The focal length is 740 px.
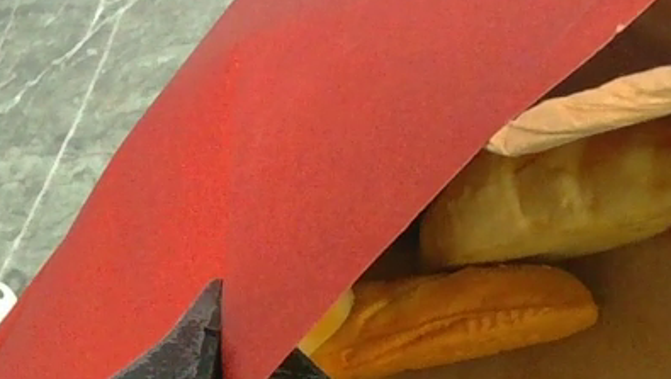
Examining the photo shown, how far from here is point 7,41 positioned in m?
0.509

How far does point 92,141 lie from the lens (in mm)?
460

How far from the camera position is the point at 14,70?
0.499m

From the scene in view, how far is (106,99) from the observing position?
0.462 m

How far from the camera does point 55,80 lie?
48.2cm

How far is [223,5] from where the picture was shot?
44.7cm

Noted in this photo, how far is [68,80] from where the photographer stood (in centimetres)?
47.8

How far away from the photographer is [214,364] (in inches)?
3.87
